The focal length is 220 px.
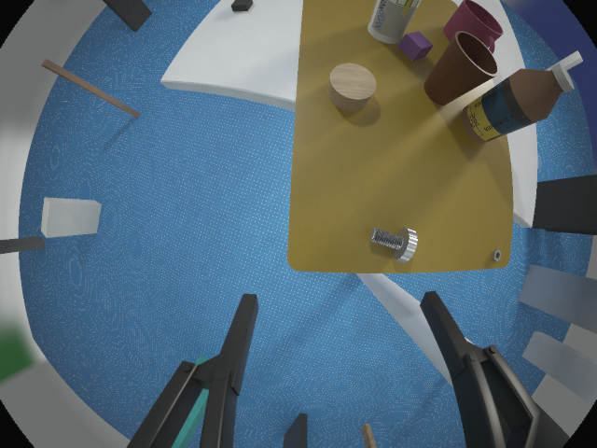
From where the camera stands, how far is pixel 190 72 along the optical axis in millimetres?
240

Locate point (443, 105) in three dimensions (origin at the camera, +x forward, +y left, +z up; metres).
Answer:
(0.229, -0.210, 0.171)

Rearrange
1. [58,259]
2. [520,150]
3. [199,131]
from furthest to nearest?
[58,259]
[199,131]
[520,150]

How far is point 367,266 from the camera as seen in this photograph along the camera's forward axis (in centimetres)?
24.0

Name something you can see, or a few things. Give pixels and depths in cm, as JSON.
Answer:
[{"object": "cylinder", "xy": [351, 87], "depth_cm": 20.3}, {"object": "bottle", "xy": [501, 112], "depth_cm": 15.1}, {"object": "nut", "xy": [495, 255], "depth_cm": 22.4}, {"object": "bolt", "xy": [396, 242], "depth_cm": 21.2}, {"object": "block", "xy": [415, 46], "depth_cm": 19.9}, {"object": "cup", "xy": [460, 69], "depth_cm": 14.4}]

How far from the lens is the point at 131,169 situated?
45.83 inches

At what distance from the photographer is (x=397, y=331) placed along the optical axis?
1137 mm

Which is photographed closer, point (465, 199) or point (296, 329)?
point (465, 199)

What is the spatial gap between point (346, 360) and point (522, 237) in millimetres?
1721

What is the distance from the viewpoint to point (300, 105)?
0.237 metres

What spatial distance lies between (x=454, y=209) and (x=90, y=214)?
6.464 ft

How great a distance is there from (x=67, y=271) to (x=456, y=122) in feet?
9.275

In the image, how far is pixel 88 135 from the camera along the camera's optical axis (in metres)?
1.176

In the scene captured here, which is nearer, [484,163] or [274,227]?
[484,163]

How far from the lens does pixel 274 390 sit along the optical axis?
3.870 feet

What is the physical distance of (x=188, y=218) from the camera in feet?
3.797

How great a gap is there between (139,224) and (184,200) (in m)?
0.414

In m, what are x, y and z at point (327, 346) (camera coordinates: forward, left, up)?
(1.155, -0.179, -0.745)
